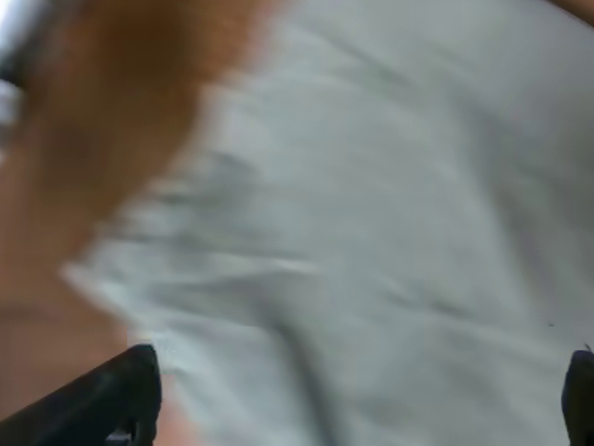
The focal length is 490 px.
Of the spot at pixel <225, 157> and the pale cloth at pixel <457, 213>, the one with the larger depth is the spot at pixel <225, 157>.
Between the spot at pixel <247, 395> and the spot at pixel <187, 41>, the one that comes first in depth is the spot at pixel <247, 395>.
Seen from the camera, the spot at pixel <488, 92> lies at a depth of 26.5 cm.
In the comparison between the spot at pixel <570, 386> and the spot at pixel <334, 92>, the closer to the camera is the spot at pixel <570, 386>.
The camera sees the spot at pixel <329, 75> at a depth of 31.2 cm.
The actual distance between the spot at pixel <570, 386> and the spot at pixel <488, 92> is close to 21.4 cm.
